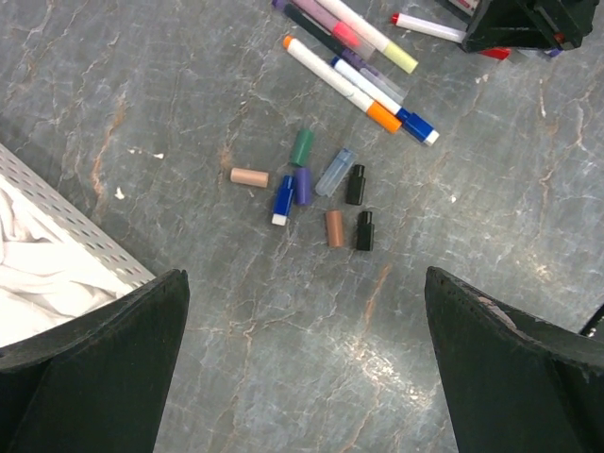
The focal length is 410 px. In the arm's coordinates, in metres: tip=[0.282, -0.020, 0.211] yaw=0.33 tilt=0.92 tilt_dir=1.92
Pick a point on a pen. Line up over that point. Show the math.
Pen: pixel (302, 54)
Spot straight below the gripper: (312, 257)
Offset right in the image ≈ -0.007 m
Offset up in the image ≈ 0.173 m
Image right, in the arm's axes = (cos(yaw), sin(yaw)) = (cos(0.33), sin(0.33)) = (0.946, 0.324)
Image up, in the arm's axes = (-sin(yaw), cos(yaw)) = (-0.324, 0.946)
Move = offset right × image right + offset up × image up = -0.007 × (0.946, 0.324) + 0.173 × (-0.324, 0.946) = (-0.063, 0.161) m
Target = tip + move = (0.282, -0.020) + (-0.063, 0.161) = (0.219, 0.141) m
Distance to move = √((-0.063)² + 0.161²) = 0.173 m
Lined up before moving (within 0.02 m)? 0.173 ≥ 0.02, so no
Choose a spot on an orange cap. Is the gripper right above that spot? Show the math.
Orange cap: pixel (377, 112)
Spot straight below the gripper: (312, 257)
Offset right in the image ≈ 0.057 m
Offset up in the image ≈ 0.122 m
Image right, in the arm's axes = (cos(yaw), sin(yaw)) = (cos(0.33), sin(0.33)) = (0.946, 0.324)
Image up, in the arm's axes = (-sin(yaw), cos(yaw)) = (-0.324, 0.946)
Move = offset right × image right + offset up × image up = 0.057 × (0.946, 0.324) + 0.122 × (-0.324, 0.946) = (0.014, 0.134) m
Target = tip + move = (0.282, -0.020) + (0.014, 0.134) = (0.296, 0.114) m
Distance to move = √(0.014² + 0.134²) = 0.135 m
Lined up (within 0.02 m)? 0.135 ≥ 0.02, so no
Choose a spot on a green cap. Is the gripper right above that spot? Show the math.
Green cap: pixel (299, 155)
Spot straight below the gripper: (312, 257)
Offset right in the image ≈ -0.010 m
Offset up in the image ≈ 0.086 m
Image right, in the arm's axes = (cos(yaw), sin(yaw)) = (cos(0.33), sin(0.33)) = (0.946, 0.324)
Image up, in the arm's axes = (-sin(yaw), cos(yaw)) = (-0.324, 0.946)
Move = offset right × image right + offset up × image up = -0.010 × (0.946, 0.324) + 0.086 × (-0.324, 0.946) = (-0.037, 0.078) m
Target = tip + move = (0.282, -0.020) + (-0.037, 0.078) = (0.245, 0.058) m
Distance to move = √((-0.037)² + 0.078²) = 0.086 m
Lined up (within 0.02 m)? 0.086 ≥ 0.02, so no
